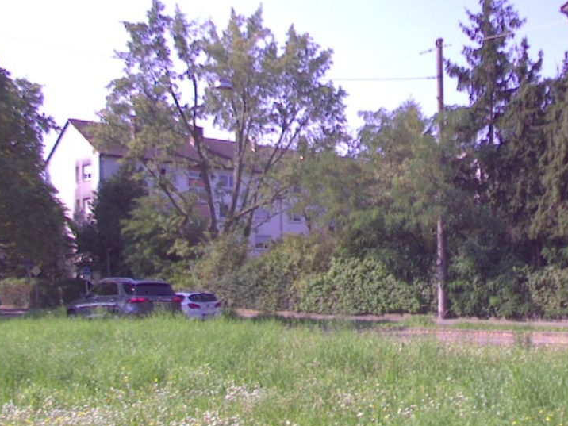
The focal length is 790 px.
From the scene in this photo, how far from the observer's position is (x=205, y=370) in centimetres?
956

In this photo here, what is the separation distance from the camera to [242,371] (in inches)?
351

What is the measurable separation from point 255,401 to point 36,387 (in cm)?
194

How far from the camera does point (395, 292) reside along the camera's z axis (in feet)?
111

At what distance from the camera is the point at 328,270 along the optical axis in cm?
3855

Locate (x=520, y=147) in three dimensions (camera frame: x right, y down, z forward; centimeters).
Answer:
(888, -246, 2921)

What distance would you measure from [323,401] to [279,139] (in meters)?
39.8

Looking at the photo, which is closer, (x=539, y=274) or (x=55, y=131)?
(x=539, y=274)

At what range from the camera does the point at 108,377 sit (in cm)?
853

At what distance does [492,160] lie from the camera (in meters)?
30.0

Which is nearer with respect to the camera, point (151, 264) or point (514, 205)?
point (514, 205)

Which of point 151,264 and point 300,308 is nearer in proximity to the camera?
point 300,308

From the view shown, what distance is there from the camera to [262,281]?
41.4 metres

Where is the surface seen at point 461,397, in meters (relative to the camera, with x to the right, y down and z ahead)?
(1.65, 1.67, 7.16)

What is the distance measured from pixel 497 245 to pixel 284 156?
20414 mm

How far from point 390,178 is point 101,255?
1495 inches

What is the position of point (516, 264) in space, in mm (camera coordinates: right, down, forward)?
(9029, 1899, 29801)

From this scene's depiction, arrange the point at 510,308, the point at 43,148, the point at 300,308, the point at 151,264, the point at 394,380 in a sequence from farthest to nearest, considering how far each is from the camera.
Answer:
the point at 43,148
the point at 151,264
the point at 300,308
the point at 510,308
the point at 394,380

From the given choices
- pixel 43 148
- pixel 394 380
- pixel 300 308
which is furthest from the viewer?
pixel 43 148

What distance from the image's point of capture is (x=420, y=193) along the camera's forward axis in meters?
30.1

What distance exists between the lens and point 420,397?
23.8 ft

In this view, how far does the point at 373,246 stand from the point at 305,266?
5467 mm

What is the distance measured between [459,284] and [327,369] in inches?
875
